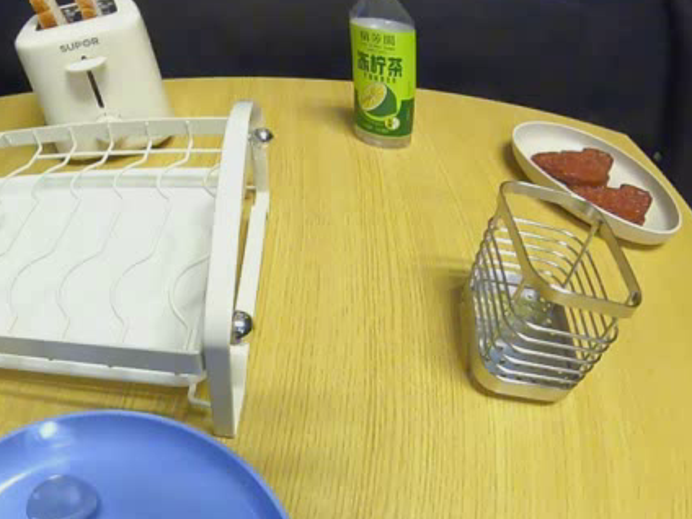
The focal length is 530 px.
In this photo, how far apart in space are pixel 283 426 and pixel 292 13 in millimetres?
649

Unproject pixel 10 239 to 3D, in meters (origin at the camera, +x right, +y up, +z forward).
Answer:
(-0.263, 0.029, 0.370)

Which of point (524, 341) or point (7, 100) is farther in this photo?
point (7, 100)

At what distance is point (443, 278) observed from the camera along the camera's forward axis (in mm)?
393

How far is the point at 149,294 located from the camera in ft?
1.085

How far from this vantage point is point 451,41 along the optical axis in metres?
0.741

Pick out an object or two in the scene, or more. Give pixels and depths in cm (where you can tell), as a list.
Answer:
- white dish rack (22, 260): 35.0 cm
- wire basket (547, 291)

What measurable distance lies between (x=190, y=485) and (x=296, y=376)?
105 mm

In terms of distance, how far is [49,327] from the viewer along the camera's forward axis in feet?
0.983

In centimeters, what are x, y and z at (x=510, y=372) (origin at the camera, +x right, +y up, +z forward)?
(10.1, -6.6, 30.0)

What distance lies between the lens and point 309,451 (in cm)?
26.5

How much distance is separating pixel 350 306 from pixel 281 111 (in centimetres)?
33.8

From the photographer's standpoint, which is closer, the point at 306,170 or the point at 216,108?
the point at 306,170

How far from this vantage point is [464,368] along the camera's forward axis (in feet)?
1.073

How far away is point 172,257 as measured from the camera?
0.362 m

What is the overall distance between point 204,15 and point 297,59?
0.474 ft

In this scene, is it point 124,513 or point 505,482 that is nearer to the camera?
point 124,513

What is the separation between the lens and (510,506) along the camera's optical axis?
25.4 cm
